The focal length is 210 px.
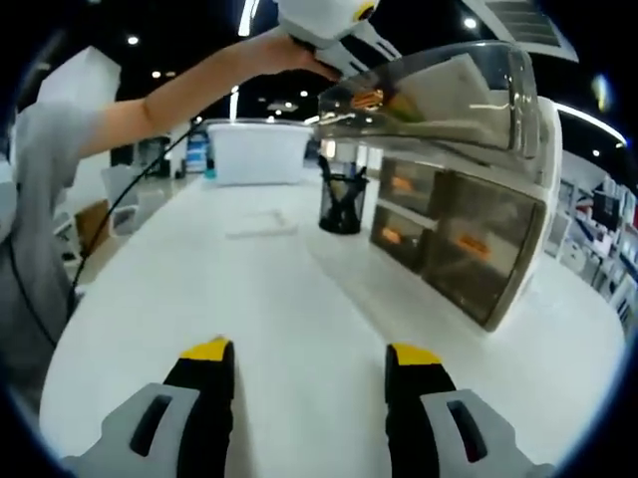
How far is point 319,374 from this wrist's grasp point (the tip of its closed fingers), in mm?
32

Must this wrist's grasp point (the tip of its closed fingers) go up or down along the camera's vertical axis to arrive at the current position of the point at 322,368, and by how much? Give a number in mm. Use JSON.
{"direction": "down", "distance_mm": 29}

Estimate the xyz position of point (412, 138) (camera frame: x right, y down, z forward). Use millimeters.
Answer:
(61, -66, 107)

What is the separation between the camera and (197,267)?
0.227 m

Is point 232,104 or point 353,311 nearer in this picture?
point 353,311

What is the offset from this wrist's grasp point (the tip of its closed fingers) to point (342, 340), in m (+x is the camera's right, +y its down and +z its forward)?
(0.011, 0.018, 0.026)

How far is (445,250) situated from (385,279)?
0.079 meters

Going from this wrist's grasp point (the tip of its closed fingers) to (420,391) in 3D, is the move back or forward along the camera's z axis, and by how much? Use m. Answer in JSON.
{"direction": "back", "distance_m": 0.065}

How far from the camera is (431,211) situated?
0.206 metres

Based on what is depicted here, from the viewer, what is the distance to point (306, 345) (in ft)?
0.479

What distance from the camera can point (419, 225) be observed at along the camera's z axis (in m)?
0.224

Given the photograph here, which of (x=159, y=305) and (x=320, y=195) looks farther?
(x=320, y=195)

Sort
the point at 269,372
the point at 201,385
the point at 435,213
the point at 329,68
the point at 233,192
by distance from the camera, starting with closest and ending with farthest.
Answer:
the point at 201,385
the point at 269,372
the point at 329,68
the point at 435,213
the point at 233,192

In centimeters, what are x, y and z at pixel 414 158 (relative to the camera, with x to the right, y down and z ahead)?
(12.0, -10.4, 21.5)

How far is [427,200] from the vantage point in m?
0.209

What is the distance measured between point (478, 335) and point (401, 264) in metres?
0.137

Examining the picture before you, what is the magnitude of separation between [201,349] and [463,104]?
0.177m

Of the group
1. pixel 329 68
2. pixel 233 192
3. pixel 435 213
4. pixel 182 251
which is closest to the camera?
pixel 329 68

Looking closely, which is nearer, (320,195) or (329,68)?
(329,68)

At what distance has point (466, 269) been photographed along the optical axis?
0.169 meters

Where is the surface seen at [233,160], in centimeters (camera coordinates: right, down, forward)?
(-29.8, -32.0, 70.6)

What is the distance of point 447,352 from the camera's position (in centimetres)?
13.6

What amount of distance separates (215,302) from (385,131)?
19.8 cm

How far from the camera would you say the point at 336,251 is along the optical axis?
0.984 feet

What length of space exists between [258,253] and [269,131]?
60.3 cm

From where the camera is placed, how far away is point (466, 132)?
0.232ft

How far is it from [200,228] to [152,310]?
215 mm
